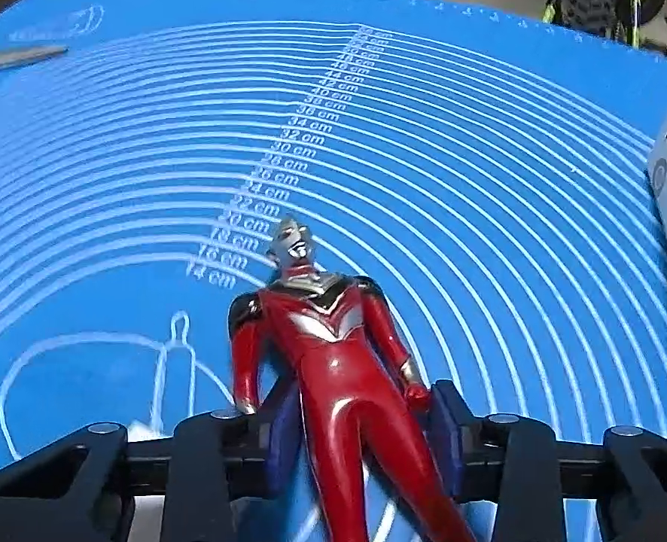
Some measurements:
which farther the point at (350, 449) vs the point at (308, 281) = point at (308, 281)
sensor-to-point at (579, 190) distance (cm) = 23.9
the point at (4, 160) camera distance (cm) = 26.9
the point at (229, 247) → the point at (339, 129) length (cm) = 8.8
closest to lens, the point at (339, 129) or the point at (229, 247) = point at (229, 247)
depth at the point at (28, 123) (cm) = 29.0
